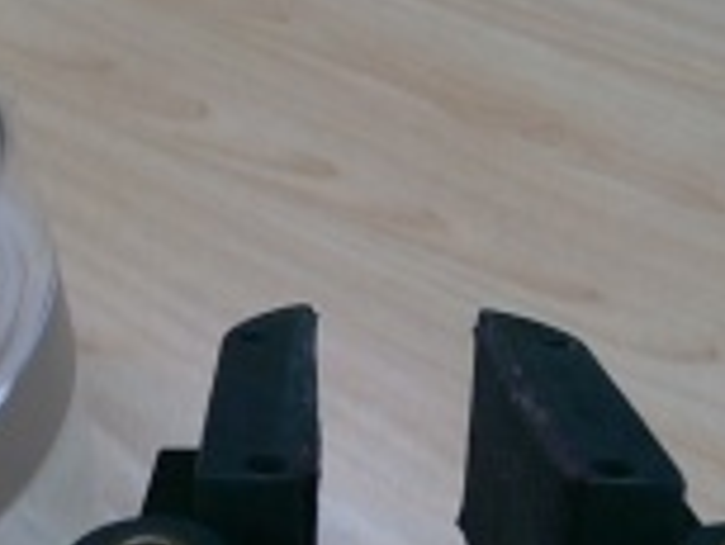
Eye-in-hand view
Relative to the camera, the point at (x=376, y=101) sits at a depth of 13.1 inches.
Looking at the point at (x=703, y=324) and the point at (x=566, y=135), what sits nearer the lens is the point at (x=703, y=324).
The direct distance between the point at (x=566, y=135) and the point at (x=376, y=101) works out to 2.4 inches.
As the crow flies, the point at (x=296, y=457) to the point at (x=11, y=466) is 2.2 inches.
